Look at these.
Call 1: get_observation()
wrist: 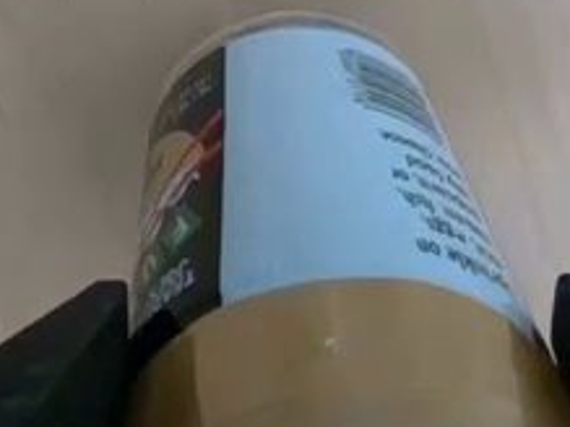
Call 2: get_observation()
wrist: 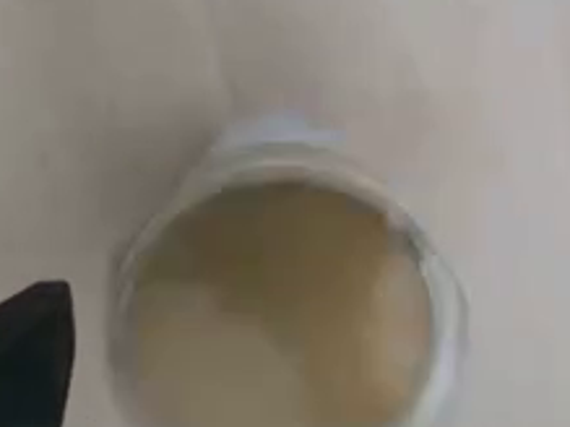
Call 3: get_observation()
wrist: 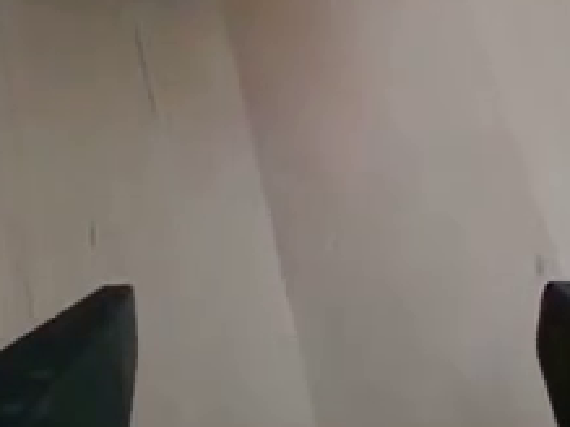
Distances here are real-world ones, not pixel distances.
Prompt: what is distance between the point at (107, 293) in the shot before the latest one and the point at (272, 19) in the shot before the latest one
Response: ~3.6 inches

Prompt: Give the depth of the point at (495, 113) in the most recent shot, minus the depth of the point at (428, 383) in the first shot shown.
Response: 3.1 inches

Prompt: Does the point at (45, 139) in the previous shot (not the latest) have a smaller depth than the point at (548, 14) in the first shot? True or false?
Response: false

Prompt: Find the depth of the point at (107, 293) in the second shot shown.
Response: ~9.8 inches

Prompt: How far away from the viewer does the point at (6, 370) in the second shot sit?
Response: ~3.3 inches

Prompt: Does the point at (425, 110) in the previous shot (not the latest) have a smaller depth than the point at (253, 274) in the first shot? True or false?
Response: false

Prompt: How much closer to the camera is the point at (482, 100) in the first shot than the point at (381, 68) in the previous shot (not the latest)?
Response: 2.1 inches

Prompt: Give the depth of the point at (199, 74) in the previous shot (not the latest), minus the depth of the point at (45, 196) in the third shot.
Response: 2.9 inches

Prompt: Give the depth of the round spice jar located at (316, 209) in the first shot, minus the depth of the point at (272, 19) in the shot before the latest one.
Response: -5.3 inches

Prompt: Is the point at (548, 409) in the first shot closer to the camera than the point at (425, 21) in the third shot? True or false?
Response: true

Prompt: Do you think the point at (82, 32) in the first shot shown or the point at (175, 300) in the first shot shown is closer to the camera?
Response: the point at (175, 300) in the first shot shown

